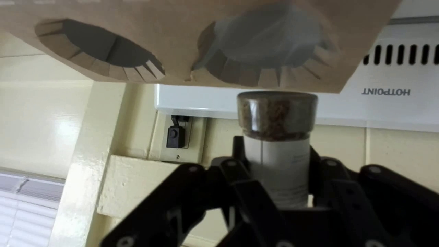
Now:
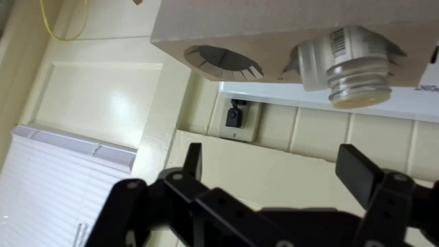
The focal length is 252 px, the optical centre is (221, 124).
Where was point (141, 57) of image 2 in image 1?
[76, 74]
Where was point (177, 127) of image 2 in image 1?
[111, 152]
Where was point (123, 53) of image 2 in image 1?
[56, 70]
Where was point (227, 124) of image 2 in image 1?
[168, 144]
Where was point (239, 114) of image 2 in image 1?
[182, 131]
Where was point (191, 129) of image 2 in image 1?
[129, 154]
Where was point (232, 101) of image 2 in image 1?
[172, 117]
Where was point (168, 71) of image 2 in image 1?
[101, 87]
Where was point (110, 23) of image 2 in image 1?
hidden
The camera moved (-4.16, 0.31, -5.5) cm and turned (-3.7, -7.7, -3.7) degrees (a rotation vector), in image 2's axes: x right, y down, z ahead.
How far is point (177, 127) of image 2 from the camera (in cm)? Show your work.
In image 1: (111, 152)
Lens distortion: small
With the camera's turn undone = (111, 152) rotated by (3.7, 7.7, 3.7) degrees = (149, 129)
Disparity in x = 149 − 177 = -28 px
Pixels from centre = 149 − 221 = -72 px
Depth = (focal length × move right − pixels from centre × move ahead) ÷ disparity = (252 × (-4.16) − (-72) × (-5.5)) ÷ (-28) = (-1048.32 − 396) ÷ (-28) = -1444.32 ÷ (-28) = 51.6 cm
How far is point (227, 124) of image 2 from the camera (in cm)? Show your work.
In image 1: (168, 144)
Lens distortion: small
With the camera's turn undone = (168, 144) rotated by (3.7, 7.7, 3.7) degrees = (202, 125)
Disparity in x = 202 − 227 = -25 px
Pixels from centre = 202 − 221 = -19 px
Depth = (focal length × move right − pixels from centre × move ahead) ÷ disparity = (252 × (-4.16) − (-19) × (-5.5)) ÷ (-25) = (-1048.32 − 104.5) ÷ (-25) = -1152.82 ÷ (-25) = 46.1 cm
